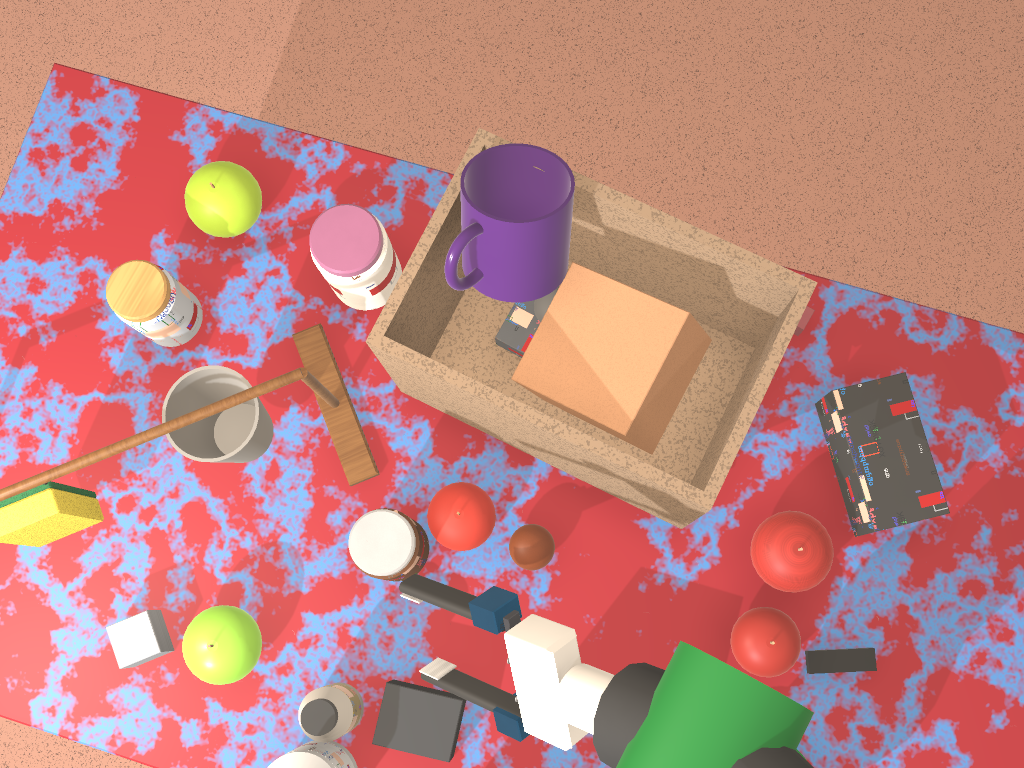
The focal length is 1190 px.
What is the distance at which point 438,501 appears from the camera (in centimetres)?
109.1

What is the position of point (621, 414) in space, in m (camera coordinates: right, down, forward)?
(0.087, 0.024, 0.946)

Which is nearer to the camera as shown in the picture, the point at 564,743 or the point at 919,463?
the point at 564,743

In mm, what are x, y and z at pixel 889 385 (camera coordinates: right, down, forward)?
(339, 1, 1073)

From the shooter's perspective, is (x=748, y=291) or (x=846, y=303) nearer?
(x=748, y=291)

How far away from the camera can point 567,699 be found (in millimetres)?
842

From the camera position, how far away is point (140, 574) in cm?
113.9

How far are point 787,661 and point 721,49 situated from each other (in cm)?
118.3

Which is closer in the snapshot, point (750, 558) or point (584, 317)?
point (584, 317)

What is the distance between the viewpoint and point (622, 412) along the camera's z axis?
0.946 metres

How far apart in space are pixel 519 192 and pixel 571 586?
376mm

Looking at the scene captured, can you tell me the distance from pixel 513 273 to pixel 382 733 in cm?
42.8

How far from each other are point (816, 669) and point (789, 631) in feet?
0.199

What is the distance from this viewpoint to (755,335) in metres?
1.116

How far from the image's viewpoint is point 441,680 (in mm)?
981

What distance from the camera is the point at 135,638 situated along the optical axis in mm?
1088

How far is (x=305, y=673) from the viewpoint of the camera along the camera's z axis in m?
1.116
